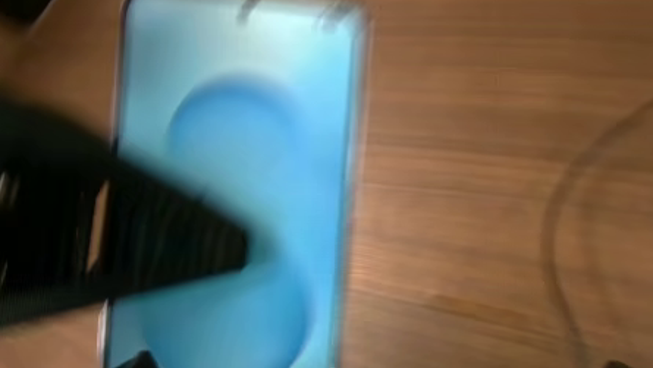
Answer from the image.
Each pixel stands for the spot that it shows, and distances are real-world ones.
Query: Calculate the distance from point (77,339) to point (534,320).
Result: Just about 0.489 m.
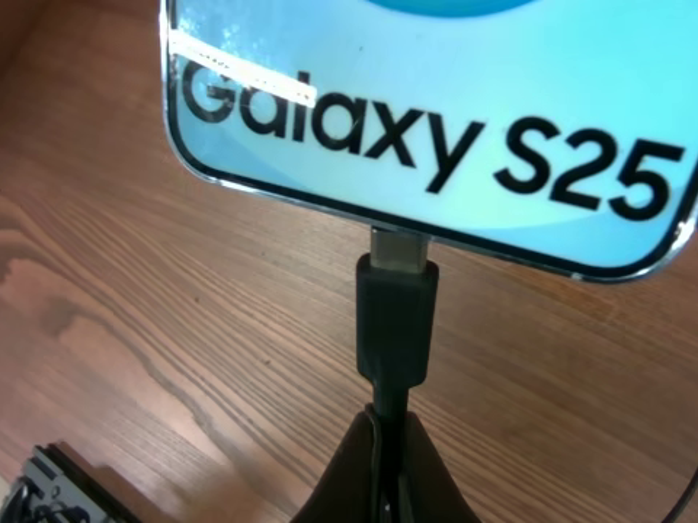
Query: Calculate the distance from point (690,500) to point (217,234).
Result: Just about 0.465 m.
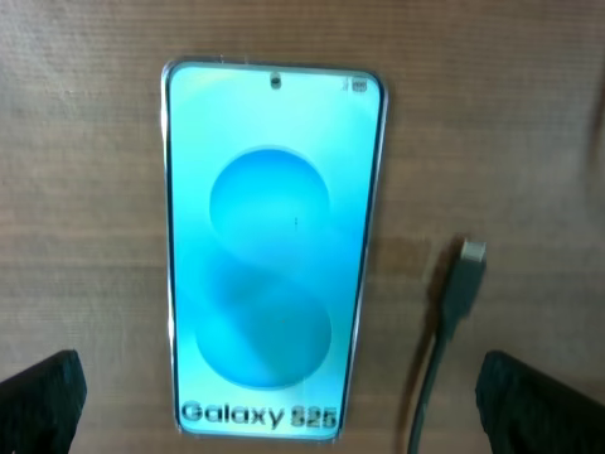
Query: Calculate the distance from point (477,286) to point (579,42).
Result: Just about 0.089 m.
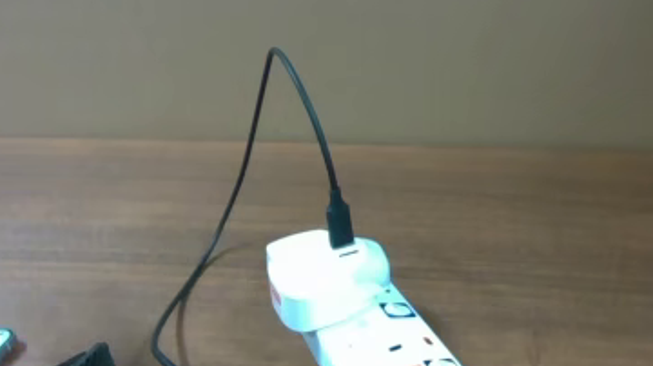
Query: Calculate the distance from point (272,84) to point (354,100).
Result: Just about 0.088 m.
